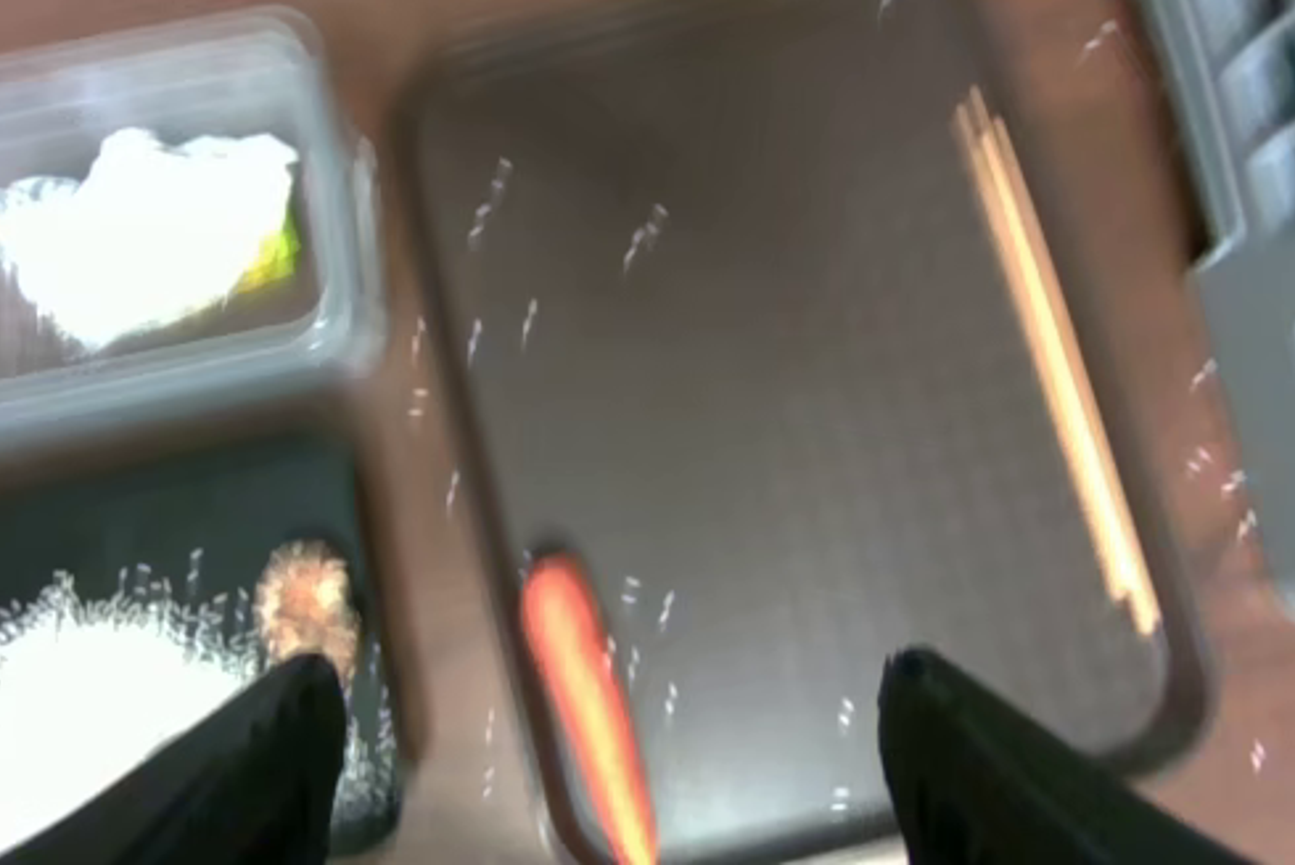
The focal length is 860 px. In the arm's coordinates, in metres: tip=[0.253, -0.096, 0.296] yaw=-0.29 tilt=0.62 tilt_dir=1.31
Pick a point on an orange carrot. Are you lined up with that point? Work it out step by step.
Orange carrot: at (558, 609)
Where the gripper would land if it went straight down: (624, 574)
Error right in the image ≈ -0.028 m
Error up in the image ≈ -0.015 m
Image right, in the arm's axes = (cos(yaw), sin(yaw)) = (cos(-0.29), sin(-0.29)) = (0.958, -0.286)
Image up, in the arm's axes = (-sin(yaw), cos(yaw)) = (0.286, 0.958)
Move = error right · image right + error up · image up = -0.028 · (0.958, -0.286) + (-0.015) · (0.286, 0.958) = (-0.031, -0.006) m
Target = tip + move = (0.253, -0.096) + (-0.031, -0.006) = (0.222, -0.102) m
Distance to move = √((-0.031)² + (-0.006)²) = 0.032 m
Lined up (within 0.02 m)? 0.032 ≥ 0.02, so no
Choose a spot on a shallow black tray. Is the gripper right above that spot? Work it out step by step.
Shallow black tray: at (757, 427)
Where the gripper would land if it went straight down: (624, 574)
Error right in the image ≈ 0.060 m
Error up in the image ≈ 0.067 m
Image right, in the arm's axes = (cos(yaw), sin(yaw)) = (cos(-0.29), sin(-0.29)) = (0.958, -0.286)
Image up, in the arm's axes = (-sin(yaw), cos(yaw)) = (0.286, 0.958)
Move = error right · image right + error up · image up = 0.060 · (0.958, -0.286) + 0.067 · (0.286, 0.958) = (0.077, 0.047) m
Target = tip + move = (0.253, -0.096) + (0.077, 0.047) = (0.330, -0.049) m
Distance to move = √(0.077² + 0.047²) = 0.090 m
Lined up (within 0.02 m)? 0.090 ≥ 0.02, so no
